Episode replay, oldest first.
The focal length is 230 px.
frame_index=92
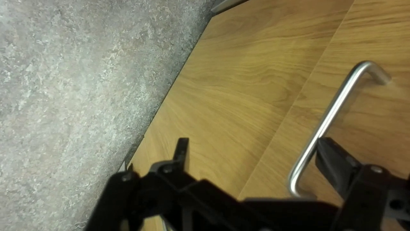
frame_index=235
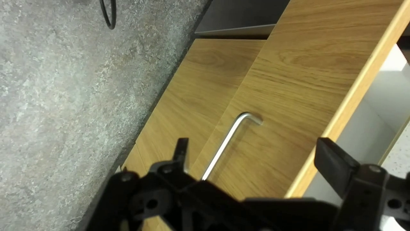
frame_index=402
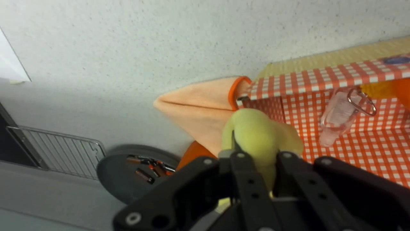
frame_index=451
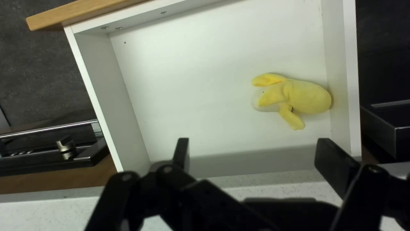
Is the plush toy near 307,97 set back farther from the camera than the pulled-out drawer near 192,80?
nope
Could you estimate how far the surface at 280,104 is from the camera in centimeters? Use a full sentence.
The camera is separated from the surface at 280,104 by 39.5 cm.
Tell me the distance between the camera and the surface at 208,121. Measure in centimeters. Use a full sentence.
The camera is separated from the surface at 208,121 by 46.2 cm.
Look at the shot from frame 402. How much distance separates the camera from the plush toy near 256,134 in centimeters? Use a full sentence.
The scene depth at the plush toy near 256,134 is 14.1 cm.
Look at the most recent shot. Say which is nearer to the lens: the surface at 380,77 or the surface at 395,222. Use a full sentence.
From the camera's viewpoint, the closer of the surface at 380,77 and the surface at 395,222 is the surface at 395,222.
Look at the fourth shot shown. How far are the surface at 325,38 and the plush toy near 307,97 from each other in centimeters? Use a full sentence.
Measured point to point, the surface at 325,38 and the plush toy near 307,97 are 9.3 cm apart.
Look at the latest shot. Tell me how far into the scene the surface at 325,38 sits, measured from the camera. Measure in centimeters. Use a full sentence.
Relative to the camera, the surface at 325,38 sits at a depth of 35.7 cm.
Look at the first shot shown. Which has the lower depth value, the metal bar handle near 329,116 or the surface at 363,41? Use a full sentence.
The nearer to the camera, of the metal bar handle near 329,116 and the surface at 363,41, is the metal bar handle near 329,116.
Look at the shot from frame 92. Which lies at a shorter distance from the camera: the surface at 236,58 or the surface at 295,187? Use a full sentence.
The nearer to the camera, of the surface at 236,58 and the surface at 295,187, is the surface at 295,187.
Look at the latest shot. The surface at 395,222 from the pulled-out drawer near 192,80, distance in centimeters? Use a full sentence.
Taking depth into account, the surface at 395,222 and the pulled-out drawer near 192,80 are 35.3 cm apart.
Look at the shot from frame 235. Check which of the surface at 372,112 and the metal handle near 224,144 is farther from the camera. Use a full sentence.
Depth comparison of the surface at 372,112 and the metal handle near 224,144: the farther is the surface at 372,112.
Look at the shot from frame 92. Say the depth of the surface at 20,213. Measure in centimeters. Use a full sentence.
From the look of it, the surface at 20,213 is 83.0 cm from the camera.
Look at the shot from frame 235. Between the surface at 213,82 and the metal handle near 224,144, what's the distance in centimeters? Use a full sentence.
The vector from the surface at 213,82 to the metal handle near 224,144 has a length of 38.9 cm.
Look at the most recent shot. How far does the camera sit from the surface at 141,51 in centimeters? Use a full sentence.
The z-distance from the camera to the surface at 141,51 is 44.4 cm.
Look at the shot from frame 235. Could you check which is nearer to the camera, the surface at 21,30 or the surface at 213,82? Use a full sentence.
Between the surface at 213,82 and the surface at 21,30, the nearer to the camera turns out to be the surface at 213,82.
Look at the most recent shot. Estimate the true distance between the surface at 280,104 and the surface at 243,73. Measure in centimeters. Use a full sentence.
Between the surface at 280,104 and the surface at 243,73, the distance is 8.3 cm.
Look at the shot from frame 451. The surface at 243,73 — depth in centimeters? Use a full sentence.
The camera is separated from the surface at 243,73 by 41.7 cm.
